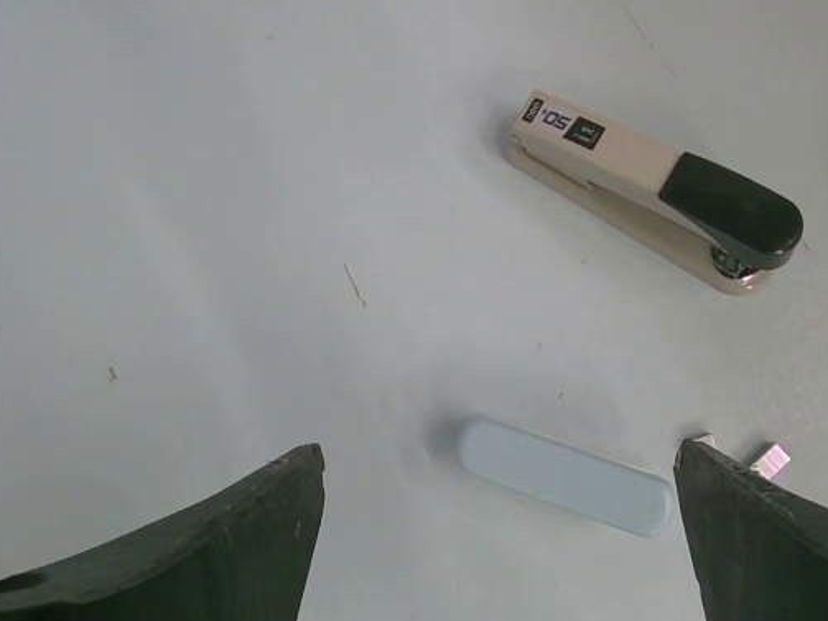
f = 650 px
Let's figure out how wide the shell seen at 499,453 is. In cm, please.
2.7 cm
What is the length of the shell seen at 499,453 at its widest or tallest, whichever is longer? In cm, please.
10.3 cm
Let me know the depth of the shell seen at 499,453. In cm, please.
29.7 cm
